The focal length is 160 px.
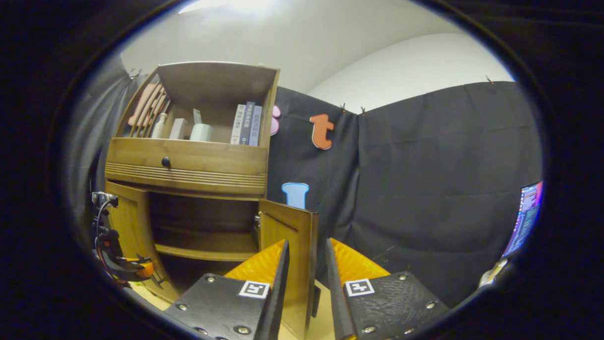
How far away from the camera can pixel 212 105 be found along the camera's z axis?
780mm

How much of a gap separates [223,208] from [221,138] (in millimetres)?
419

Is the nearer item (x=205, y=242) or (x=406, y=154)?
(x=205, y=242)

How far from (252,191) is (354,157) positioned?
0.905 metres

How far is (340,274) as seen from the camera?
8.3 centimetres

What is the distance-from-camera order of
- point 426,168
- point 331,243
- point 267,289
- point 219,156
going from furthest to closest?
point 426,168
point 219,156
point 331,243
point 267,289

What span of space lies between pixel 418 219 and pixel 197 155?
1.009 metres

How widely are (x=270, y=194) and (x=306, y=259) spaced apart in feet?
2.585

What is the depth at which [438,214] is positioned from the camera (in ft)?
1.834

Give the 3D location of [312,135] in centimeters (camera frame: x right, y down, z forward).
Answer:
(7.5, -28.7, 115.9)

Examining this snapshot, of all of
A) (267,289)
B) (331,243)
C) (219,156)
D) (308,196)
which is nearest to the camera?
(267,289)

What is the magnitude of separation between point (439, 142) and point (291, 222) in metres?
0.939

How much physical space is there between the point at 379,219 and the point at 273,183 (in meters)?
0.691

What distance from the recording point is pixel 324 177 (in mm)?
1075

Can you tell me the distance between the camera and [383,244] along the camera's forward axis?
75.2 centimetres

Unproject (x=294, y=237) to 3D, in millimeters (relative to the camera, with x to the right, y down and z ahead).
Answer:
(-11, 107, 207)

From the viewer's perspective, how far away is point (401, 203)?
75.8 centimetres

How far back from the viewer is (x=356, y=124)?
1.310m

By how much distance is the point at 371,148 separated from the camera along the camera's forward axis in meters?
1.055

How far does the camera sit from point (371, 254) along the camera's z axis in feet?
2.549

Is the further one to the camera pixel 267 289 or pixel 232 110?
pixel 232 110

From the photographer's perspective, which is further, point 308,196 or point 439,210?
point 308,196

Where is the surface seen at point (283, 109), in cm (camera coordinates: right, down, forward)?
(-14.8, -54.2, 116.7)
